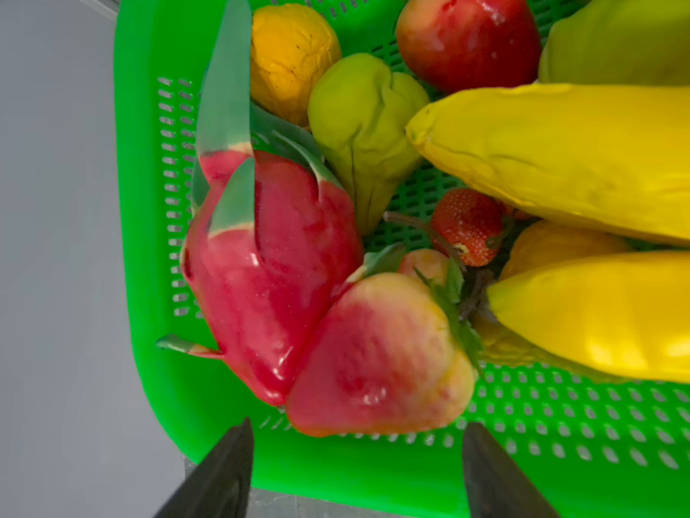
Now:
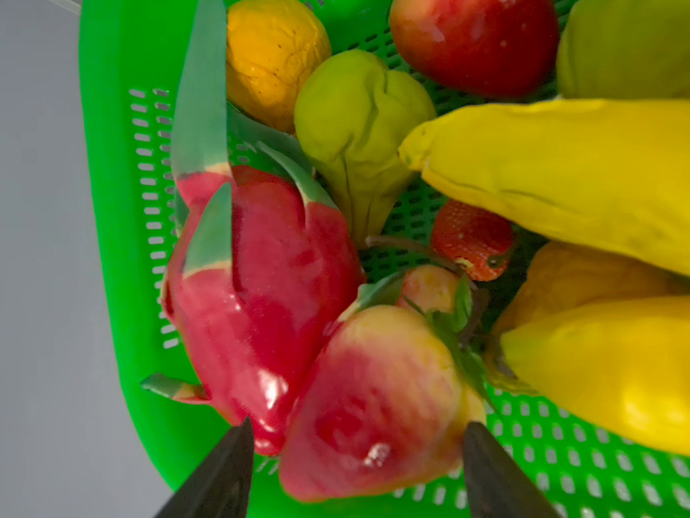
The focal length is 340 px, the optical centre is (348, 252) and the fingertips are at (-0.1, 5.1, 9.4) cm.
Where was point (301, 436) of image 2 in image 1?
[308, 379]
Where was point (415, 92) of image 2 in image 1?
[418, 92]
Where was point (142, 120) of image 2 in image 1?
[167, 105]
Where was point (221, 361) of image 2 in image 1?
[239, 315]
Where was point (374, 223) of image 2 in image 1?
[375, 209]
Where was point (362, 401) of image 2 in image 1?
[364, 348]
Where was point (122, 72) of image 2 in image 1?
[153, 62]
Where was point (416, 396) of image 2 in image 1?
[410, 348]
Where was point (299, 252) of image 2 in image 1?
[312, 222]
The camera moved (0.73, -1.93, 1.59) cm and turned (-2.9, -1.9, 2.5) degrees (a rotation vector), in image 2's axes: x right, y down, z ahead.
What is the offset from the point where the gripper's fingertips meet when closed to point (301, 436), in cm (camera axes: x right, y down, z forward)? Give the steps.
Same point in image 1: (308, 379)
Lens distortion: small
Without the rotation = (308, 379) rotated by (2.9, 1.9, -2.5) degrees = (325, 361)
Shift in y = 361 - 436 = -75 px
Pixels from centre = 361 - 252 = 109 px
Depth = (focal length * move down - pixels from centre * move ahead) / shift = (340 * (-1.93) - 109 * 1.59) / (-75) = (-656.2 - 173.31) / (-75) = -829.51 / (-75) = 11.1 cm
Right of the camera: about -1.5 cm
Down from the camera: about 5.6 cm
From the fingertips = (right, down, depth) - fingertips = (-1.5, 5.6, 11.1) - (-0.1, 5.1, 9.4) = (-1.4, 0.5, 1.7) cm
Would closing now pinch that exact spot? maybe
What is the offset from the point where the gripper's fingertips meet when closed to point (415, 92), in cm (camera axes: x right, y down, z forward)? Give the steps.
Same point in image 1: (418, 92)
Lens distortion: small
Without the rotation = (418, 92) rotated by (2.9, 1.9, -2.5) degrees = (424, 66)
Shift in y = 66 - 92 = -26 px
Pixels from centre = 66 - 252 = -186 px
Depth = (focal length * move down - pixels from centre * move ahead) / shift = (340 * (-1.93) - (-186) * 1.59) / (-26) = (-656.2 - (-295.74)) / (-26) = -360.46 / (-26) = 13.9 cm
Right of the camera: about 2.7 cm
Down from the camera: about -6.1 cm
From the fingertips = (right, down, depth) - fingertips = (2.7, -6.1, 13.9) - (-0.1, 5.1, 9.4) = (2.8, -11.2, 4.5) cm
Would closing now pinch that exact spot? no
